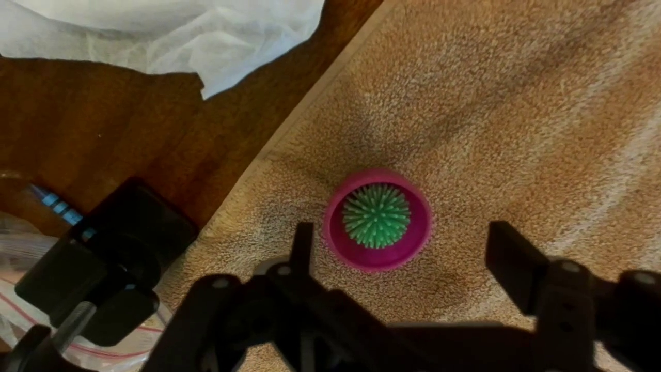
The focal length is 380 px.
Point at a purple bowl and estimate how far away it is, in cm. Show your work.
Position in the image: (377, 259)
Edge pixels: (335, 190), (418, 253)
Span in the image = √((418 − 335)² + (253 − 190)²) = 104 px
Physical span ≈ 5.8 cm
Depth = focal length × physical span ÷ span in the image = 380 × 5.8 ÷ 104 = 21.2 cm
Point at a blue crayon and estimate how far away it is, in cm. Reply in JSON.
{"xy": [61, 208], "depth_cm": 23.2}
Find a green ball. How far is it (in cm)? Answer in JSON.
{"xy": [376, 216], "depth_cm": 20.4}
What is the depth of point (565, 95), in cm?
20.9
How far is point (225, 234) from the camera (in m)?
0.242
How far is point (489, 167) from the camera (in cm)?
22.8
